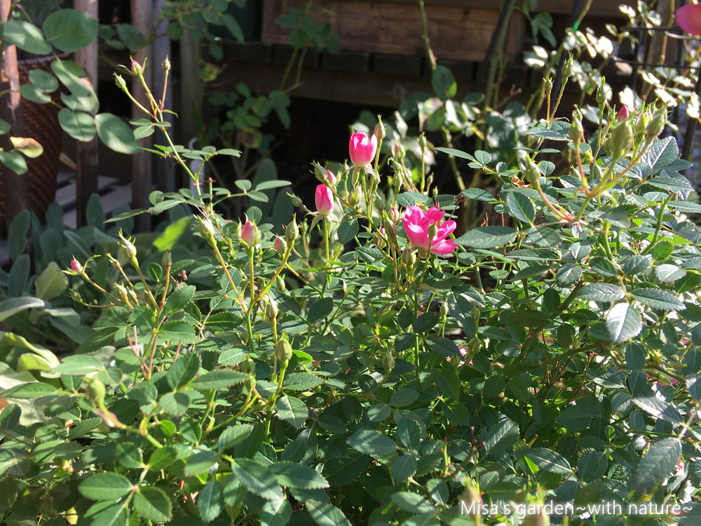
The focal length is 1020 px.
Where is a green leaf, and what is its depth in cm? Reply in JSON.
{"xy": [487, 237], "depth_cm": 60.2}
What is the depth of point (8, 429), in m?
0.65
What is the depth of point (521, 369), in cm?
65.7
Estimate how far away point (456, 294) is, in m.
0.66
